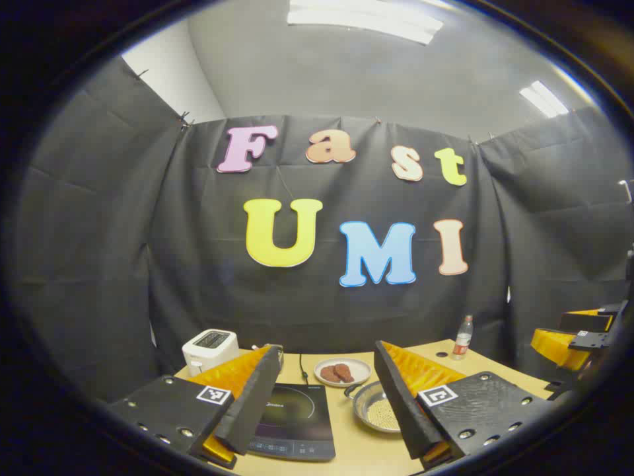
What is the depth value of point (433, 285) (cm)? 92.2
At what distance from the camera does point (361, 133) appear (cm)? 98.9
What depth does the camera see point (483, 170) at (cm)? 97.5
Of point (220, 99) and point (400, 180), which lies nearer to the camera? point (400, 180)
Please estimate how far point (361, 133) lies from point (433, 285). In cm, please. 97.8
What is the Euclidean distance between point (312, 170) and point (483, 170) (cm)? 108.9
Could you check if point (256, 180) is closer to the camera than 67 centimetres? No.
Along the viewing direction, how far away is point (312, 170) (cm)? 96.6
